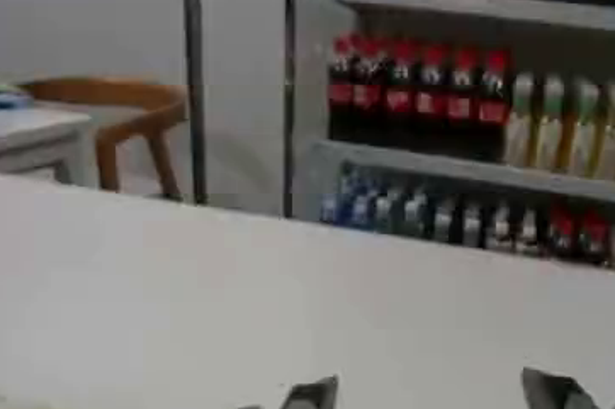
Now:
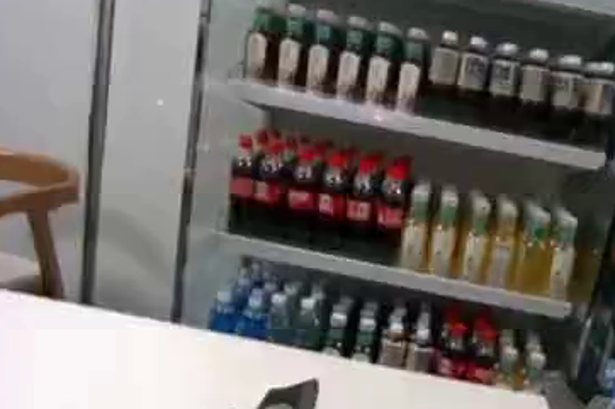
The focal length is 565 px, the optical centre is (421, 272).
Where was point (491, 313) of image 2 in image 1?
[602, 207]
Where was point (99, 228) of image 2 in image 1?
[206, 142]
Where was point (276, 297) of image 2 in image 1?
[380, 202]
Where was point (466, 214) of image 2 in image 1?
[572, 104]
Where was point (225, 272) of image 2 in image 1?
[328, 181]
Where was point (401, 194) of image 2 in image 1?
[503, 87]
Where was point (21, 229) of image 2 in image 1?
[142, 150]
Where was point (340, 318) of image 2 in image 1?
[444, 219]
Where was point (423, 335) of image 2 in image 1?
[530, 233]
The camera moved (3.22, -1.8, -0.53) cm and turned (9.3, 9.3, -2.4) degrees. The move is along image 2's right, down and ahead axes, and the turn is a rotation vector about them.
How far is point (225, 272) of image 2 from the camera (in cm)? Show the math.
Same point in image 1: (328, 181)
Lens distortion: small
Without the rotation = (328, 181) rotated by (-9.3, -9.3, 2.4) degrees = (234, 266)
Disparity in x = 234 − 225 = 9 px, too small to triangulate
Depth by eye ≈ 162.1 cm
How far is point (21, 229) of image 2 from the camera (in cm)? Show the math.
Same point in image 1: (142, 150)
Lens distortion: small
Without the rotation = (142, 150) rotated by (-9.3, -9.3, 2.4) degrees = (30, 222)
Disparity in x = 30 − 21 = 9 px, too small to triangulate
Depth by eye ≈ 197.5 cm
